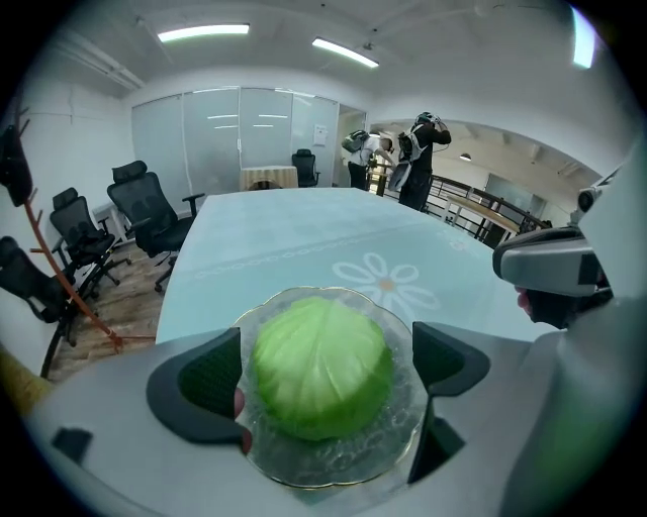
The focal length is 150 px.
- distance from camera to the surface at (x=236, y=133)? Round it. Tell me briefly.
- It's 85 in away.
- From the camera's point of view, is the surface at (x=369, y=279) or the surface at (x=315, y=256) farther away? Tell me briefly.
- The surface at (x=315, y=256) is deeper.
- Work out how far the surface at (x=245, y=165) is from the camera's viewpoint. Round it. Tell me briefly.
- The surface at (x=245, y=165) sits about 101 in away.
- How far is the surface at (x=369, y=234) from me, looking through this camera? Round it. Tell me briefly.
- I'd say 13 in.
